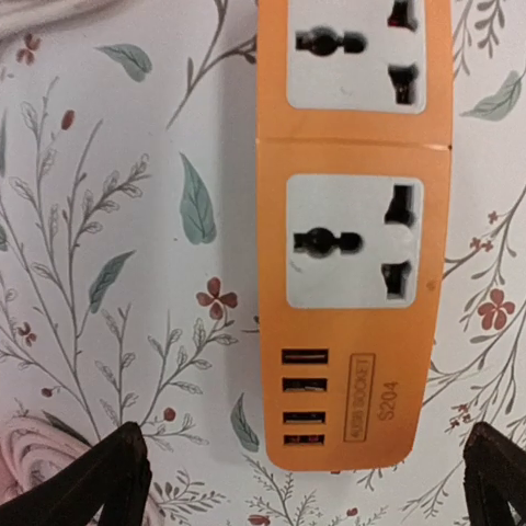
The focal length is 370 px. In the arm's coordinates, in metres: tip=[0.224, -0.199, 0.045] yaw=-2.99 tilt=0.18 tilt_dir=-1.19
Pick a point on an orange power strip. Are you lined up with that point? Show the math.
Orange power strip: at (345, 362)
Going straight down, the gripper lands at: (307, 422)
Gap right in the image ≈ 0.010 m
Gap up in the image ≈ 0.022 m
Image right, in the arm's axes = (cos(yaw), sin(yaw)) = (cos(-2.99), sin(-2.99)) = (-0.989, -0.151)
Image up, in the arm's axes = (-sin(yaw), cos(yaw)) = (0.151, -0.989)
Move = gap right · image right + gap up · image up = 0.010 · (-0.989, -0.151) + 0.022 · (0.151, -0.989) = (-0.007, -0.023) m
Target = tip + move = (0.224, -0.199) + (-0.007, -0.023) = (0.217, -0.222) m
Distance to move = √((-0.007)² + (-0.023)²) = 0.024 m
Lined up (within 0.02 m)? 0.024 ≥ 0.02, so no
